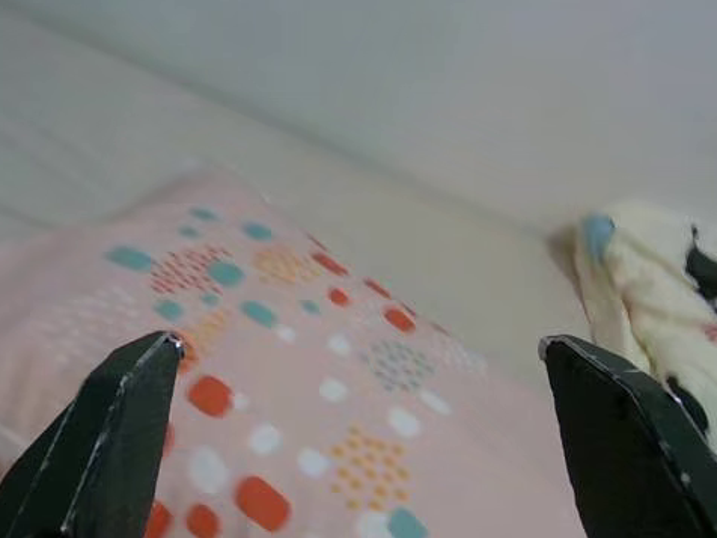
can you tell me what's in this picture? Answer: a pink patterned piece of fabric, maybe a pillow, lies on a pale surface between two dark gripper fingers, with a cream cloth-like item off to the right.
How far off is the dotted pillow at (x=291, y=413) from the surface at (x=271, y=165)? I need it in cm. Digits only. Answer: 54.4
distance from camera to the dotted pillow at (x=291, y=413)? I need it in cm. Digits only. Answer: 41.5
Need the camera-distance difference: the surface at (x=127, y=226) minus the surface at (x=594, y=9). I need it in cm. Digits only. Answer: -37.6
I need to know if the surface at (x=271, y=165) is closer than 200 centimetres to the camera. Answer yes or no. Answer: Yes
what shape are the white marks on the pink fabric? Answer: rounded, like ovals
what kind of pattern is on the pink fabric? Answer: colorful spots and clusters of little dots
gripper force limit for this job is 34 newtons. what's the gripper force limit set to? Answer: the gripper force limit is 34 newtons.
